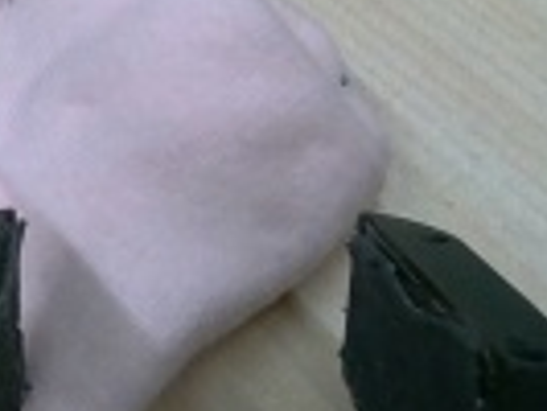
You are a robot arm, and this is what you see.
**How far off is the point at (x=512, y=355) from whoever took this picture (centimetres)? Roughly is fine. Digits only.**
7

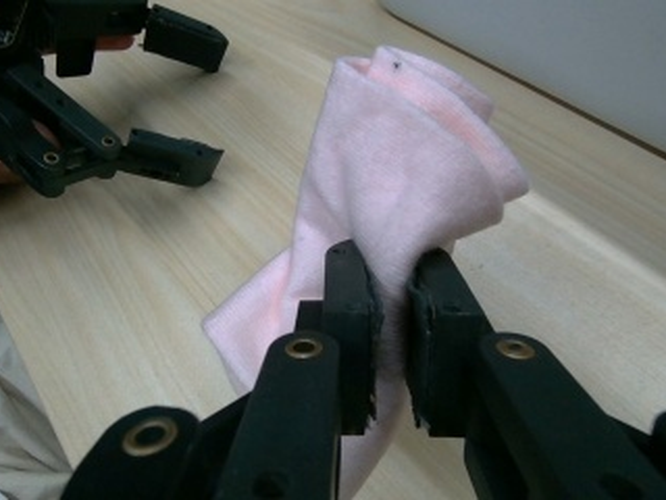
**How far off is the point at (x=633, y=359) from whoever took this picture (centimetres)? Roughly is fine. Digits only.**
14

